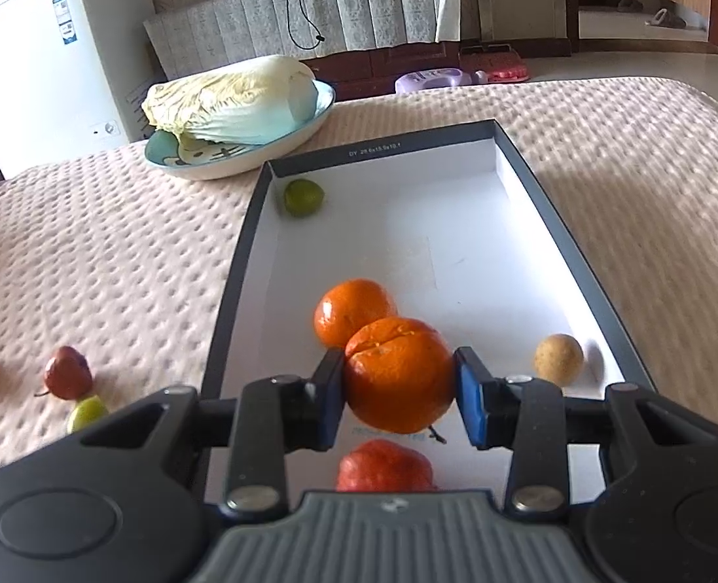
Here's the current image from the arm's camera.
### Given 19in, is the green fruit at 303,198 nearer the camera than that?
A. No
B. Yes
B. Yes

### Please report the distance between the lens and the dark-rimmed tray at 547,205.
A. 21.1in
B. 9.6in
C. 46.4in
B. 9.6in

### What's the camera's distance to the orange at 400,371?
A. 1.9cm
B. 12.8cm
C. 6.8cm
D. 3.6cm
B. 12.8cm

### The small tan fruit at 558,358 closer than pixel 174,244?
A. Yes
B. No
A. Yes

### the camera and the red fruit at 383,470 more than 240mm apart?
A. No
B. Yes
A. No

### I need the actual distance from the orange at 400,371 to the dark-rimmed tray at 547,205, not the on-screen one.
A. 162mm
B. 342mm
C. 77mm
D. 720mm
A. 162mm

